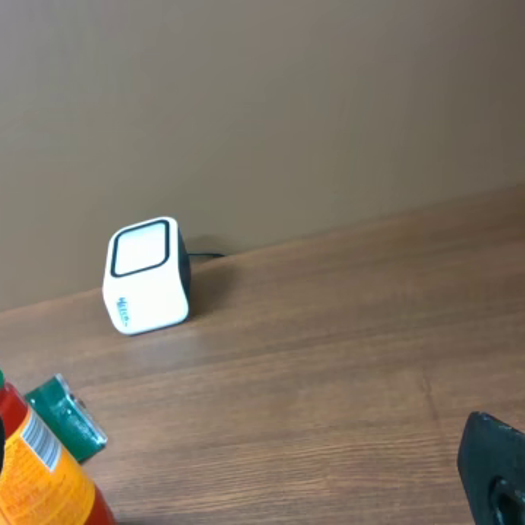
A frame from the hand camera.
wrist view, fingers at the barcode, up or down? Answer: down
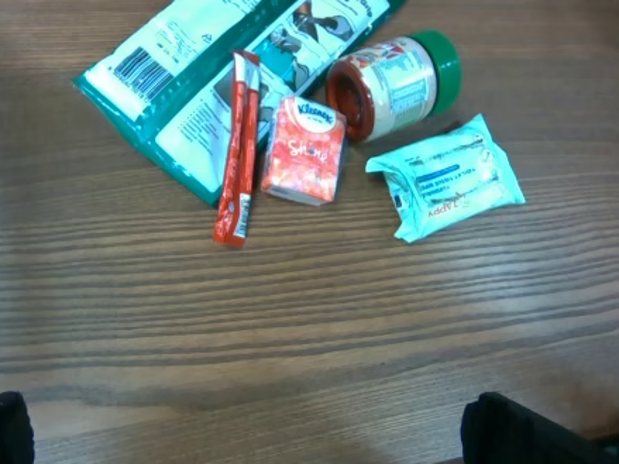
wrist view, fingers at the green lid, up or down? Answer: up
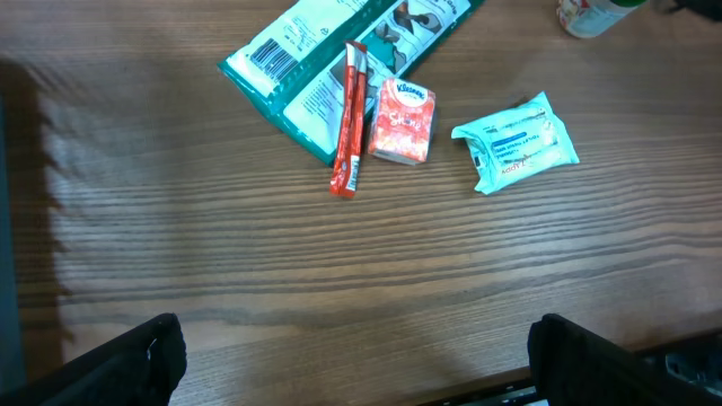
wrist view, fingers at the green packet, up or down? Answer: up
